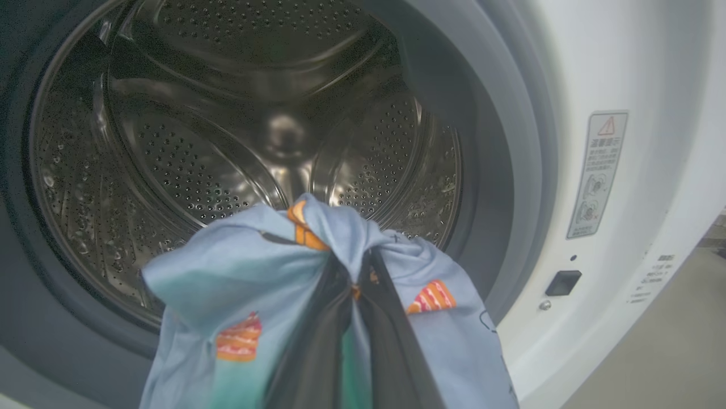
From the camera, the drum seen at <227, 142> is more distant than the spot at <568, 187> by 253 mm.
The light-blue garment seen at <244, 272> appears at a camera distance of 83 mm.
The distance from the drum seen at <227, 142> to the light-blue garment seen at <244, 272> is 372 mm.
Of the washing machine seen at <624, 85> and the spot at <274, 67>, the camera is farther from the spot at <274, 67>.
The spot at <545, 330> sits 216 mm from the camera.
Looking through the camera, the spot at <507, 318> is about 201 mm away.
Of the two, the spot at <578, 385> and the spot at <275, 230>, the farther is the spot at <578, 385>.
